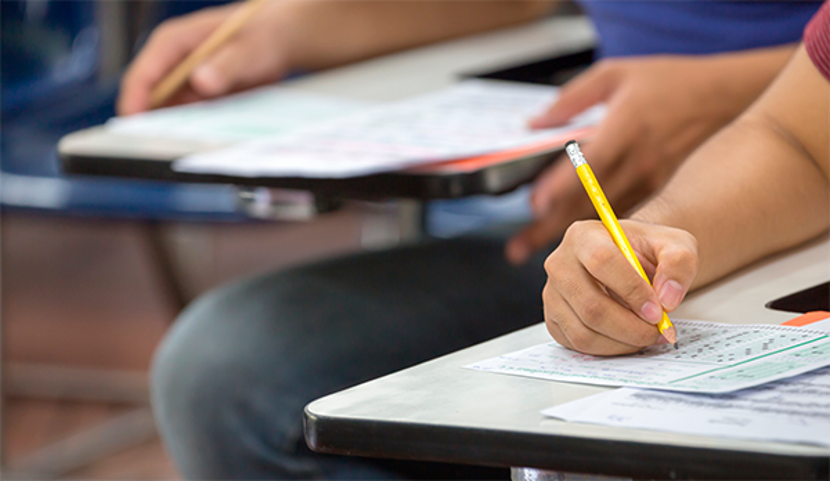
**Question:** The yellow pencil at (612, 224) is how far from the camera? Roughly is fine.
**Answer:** 84 cm

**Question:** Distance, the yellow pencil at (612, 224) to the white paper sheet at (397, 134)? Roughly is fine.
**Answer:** 35 cm

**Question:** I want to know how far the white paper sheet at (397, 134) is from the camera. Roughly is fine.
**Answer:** 117 cm

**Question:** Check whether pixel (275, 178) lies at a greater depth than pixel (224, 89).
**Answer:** no

